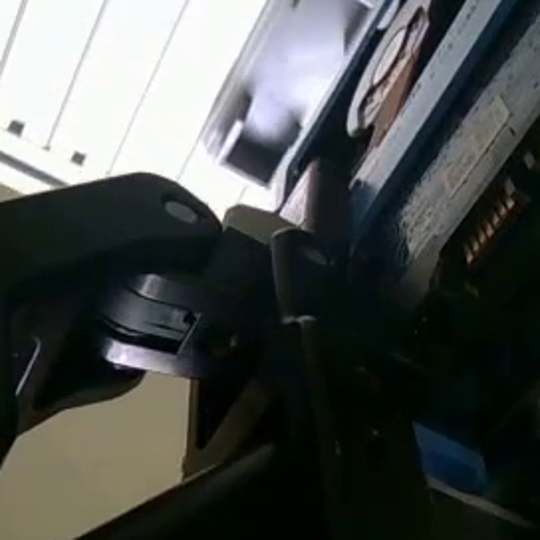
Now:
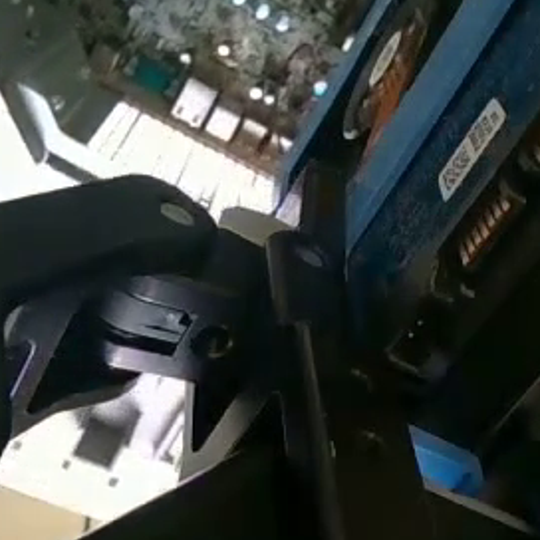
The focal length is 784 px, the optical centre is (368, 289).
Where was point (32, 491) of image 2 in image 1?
hidden
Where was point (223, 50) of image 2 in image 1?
out of view
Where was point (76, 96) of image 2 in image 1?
out of view
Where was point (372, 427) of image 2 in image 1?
on the gripper
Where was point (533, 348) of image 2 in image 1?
on the gripper
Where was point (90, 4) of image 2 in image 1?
out of view
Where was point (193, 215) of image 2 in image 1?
on the gripper
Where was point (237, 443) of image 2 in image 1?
on the gripper
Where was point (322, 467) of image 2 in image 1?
on the gripper
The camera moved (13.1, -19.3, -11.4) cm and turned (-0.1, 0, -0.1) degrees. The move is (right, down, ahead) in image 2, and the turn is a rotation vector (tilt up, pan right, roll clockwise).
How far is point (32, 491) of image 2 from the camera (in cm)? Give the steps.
Match in image 1: hidden, so can't triangulate
Depth by eye ≈ 63.8 cm
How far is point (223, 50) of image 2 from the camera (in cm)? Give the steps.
Match in image 1: out of view, so can't triangulate
Depth by eye ≈ 42.6 cm
